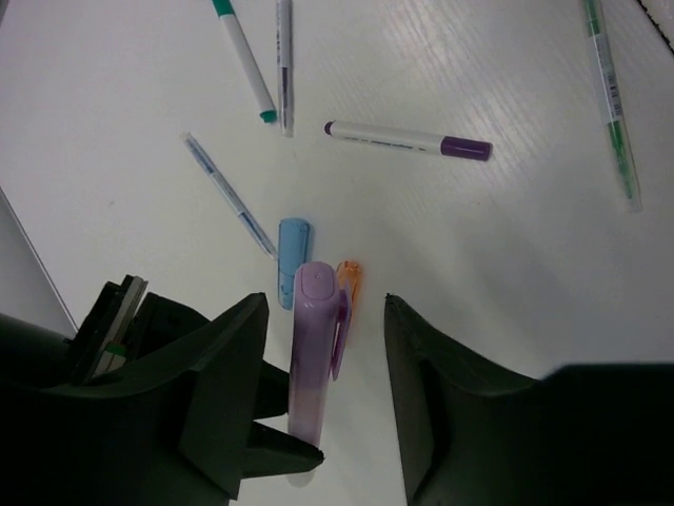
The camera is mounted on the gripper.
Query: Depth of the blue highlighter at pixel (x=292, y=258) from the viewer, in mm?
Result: 358
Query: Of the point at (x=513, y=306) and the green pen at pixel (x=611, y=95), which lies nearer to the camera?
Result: green pen at pixel (x=611, y=95)
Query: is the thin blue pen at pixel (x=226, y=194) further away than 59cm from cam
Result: No.
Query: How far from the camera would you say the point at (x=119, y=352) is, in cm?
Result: 14.9
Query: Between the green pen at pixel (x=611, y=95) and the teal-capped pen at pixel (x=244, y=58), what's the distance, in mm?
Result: 267
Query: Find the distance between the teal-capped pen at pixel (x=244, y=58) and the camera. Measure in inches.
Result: 13.4
